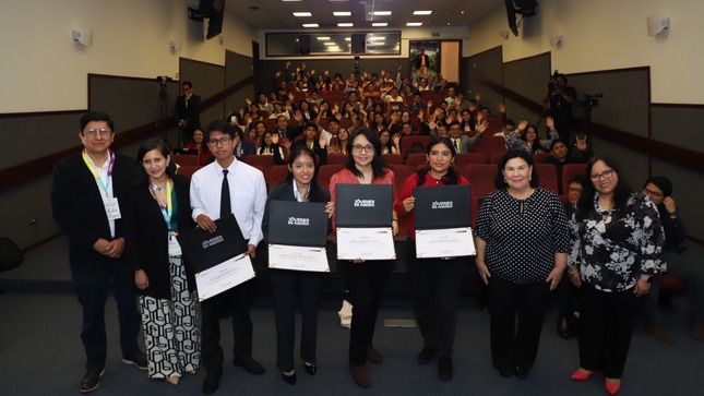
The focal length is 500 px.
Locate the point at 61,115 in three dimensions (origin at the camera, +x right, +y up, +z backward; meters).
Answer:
(-3.48, 1.00, -5.98)

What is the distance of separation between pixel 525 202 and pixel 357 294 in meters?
1.04

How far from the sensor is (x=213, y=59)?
12.3 m

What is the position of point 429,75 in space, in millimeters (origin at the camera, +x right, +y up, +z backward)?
(2639, 4163, -16969)

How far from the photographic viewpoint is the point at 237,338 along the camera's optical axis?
3.02 metres

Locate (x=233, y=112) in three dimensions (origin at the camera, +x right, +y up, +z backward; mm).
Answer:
(-3352, 2398, -14039)

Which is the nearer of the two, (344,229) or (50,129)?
(344,229)

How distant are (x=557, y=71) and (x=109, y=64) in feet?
24.7

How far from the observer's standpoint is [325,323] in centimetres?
382

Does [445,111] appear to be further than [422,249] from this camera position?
Yes

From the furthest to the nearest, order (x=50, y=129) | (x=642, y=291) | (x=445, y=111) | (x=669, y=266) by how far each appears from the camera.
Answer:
(x=445, y=111) → (x=50, y=129) → (x=669, y=266) → (x=642, y=291)

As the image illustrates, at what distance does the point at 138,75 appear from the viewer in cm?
816

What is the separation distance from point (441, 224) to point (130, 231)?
169cm

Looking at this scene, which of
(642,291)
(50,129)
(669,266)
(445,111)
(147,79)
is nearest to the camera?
(642,291)

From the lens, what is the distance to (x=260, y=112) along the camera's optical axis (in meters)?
12.0

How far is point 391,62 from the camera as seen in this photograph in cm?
1811

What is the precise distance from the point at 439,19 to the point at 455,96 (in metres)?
3.02

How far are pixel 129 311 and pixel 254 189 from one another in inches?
43.9

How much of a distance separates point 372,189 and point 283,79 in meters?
15.6

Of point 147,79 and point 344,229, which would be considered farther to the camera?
point 147,79

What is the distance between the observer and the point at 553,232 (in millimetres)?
2689

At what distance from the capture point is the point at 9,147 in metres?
5.16

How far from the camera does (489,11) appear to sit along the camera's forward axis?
14.3 meters
